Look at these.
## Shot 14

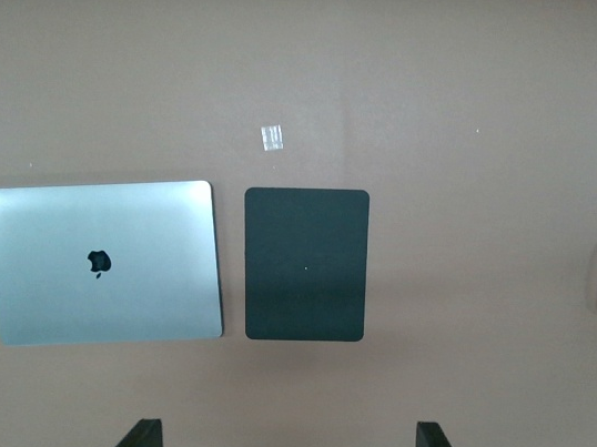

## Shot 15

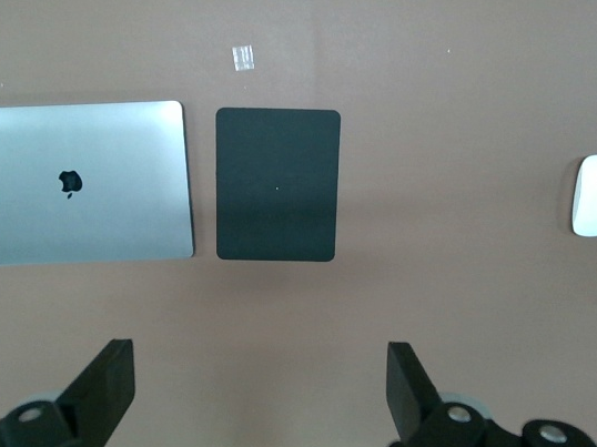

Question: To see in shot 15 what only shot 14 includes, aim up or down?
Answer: Up

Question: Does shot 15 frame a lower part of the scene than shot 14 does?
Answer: Yes

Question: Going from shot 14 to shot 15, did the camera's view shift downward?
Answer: Yes

